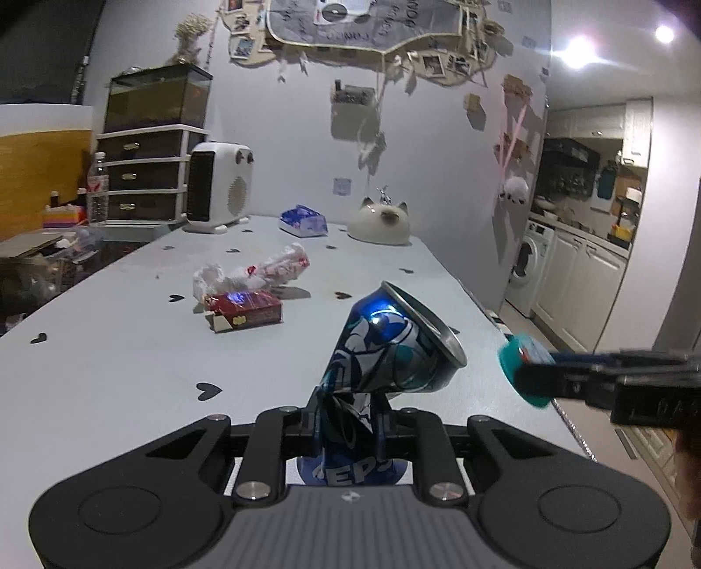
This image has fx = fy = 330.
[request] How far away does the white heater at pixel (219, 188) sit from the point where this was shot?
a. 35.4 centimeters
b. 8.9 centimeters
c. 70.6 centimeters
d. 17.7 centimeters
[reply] c.
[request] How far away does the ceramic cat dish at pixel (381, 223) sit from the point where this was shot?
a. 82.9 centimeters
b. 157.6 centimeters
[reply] a.
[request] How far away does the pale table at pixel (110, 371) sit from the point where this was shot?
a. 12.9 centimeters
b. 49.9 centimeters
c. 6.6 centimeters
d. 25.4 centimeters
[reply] d.
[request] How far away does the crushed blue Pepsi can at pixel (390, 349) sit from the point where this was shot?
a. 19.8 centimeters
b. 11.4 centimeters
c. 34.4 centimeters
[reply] b.
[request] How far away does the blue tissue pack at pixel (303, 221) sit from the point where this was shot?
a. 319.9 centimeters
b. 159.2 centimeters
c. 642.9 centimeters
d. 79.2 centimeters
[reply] d.
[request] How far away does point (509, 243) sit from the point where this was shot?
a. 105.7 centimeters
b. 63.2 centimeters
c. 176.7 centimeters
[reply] a.
